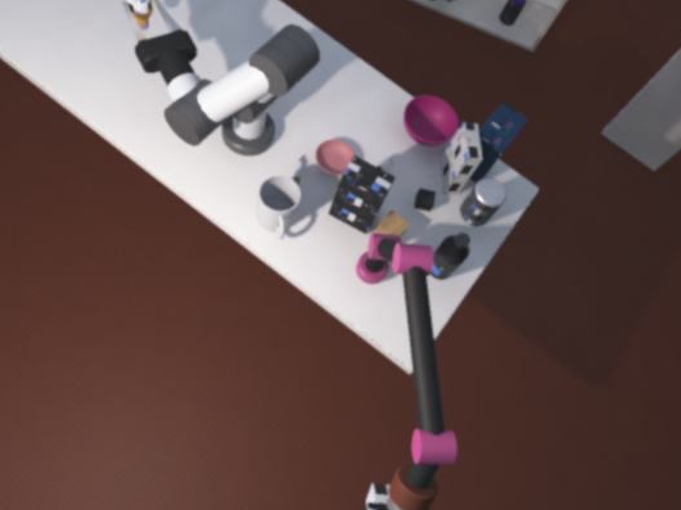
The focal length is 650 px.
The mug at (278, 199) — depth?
It's about 1.46 m away.
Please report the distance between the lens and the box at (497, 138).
Somewhere near 1.42 m.
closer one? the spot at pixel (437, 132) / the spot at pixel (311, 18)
The spot at pixel (437, 132), I think.
